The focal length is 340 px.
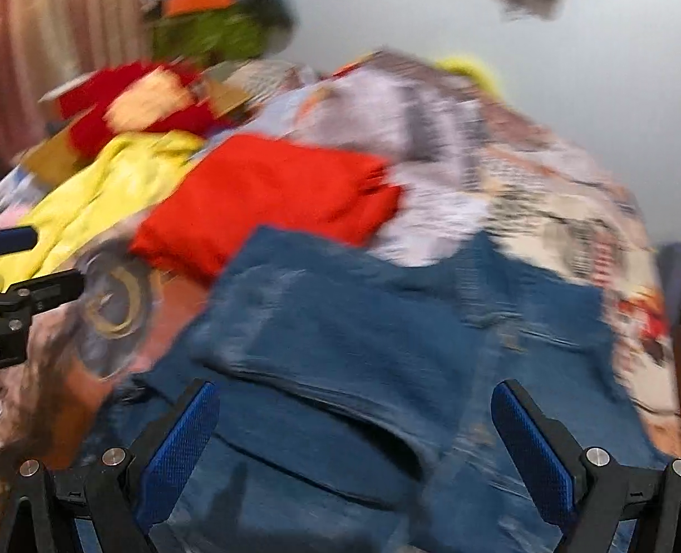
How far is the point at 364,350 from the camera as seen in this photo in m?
0.241

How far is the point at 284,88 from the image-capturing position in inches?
35.17

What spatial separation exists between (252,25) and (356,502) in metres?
1.754

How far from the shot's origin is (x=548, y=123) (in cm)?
109.1

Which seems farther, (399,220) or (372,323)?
(399,220)

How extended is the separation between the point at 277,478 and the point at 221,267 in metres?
0.198

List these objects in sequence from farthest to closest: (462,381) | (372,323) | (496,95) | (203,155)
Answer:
1. (496,95)
2. (203,155)
3. (372,323)
4. (462,381)

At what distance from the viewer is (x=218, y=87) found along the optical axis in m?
0.754

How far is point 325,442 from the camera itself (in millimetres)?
189

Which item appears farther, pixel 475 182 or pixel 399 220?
pixel 475 182

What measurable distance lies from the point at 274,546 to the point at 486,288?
10.15 inches

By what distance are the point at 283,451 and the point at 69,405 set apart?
199mm

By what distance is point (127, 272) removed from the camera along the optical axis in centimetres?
29.8

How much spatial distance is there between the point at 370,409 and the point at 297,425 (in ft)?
0.156

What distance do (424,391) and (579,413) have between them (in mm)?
160

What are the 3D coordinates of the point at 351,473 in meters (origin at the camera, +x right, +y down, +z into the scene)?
(0.006, 0.113, 0.175)

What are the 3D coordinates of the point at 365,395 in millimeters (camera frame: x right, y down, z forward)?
(16, 78, 215)

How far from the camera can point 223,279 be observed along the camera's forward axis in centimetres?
27.4

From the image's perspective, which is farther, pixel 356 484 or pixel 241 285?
pixel 241 285

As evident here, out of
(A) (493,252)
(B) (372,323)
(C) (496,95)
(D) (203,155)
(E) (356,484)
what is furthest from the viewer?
(C) (496,95)

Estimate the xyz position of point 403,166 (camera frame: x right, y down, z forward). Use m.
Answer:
(0.099, -0.175, 0.517)

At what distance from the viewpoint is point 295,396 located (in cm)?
21.2

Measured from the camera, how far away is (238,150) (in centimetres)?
41.9
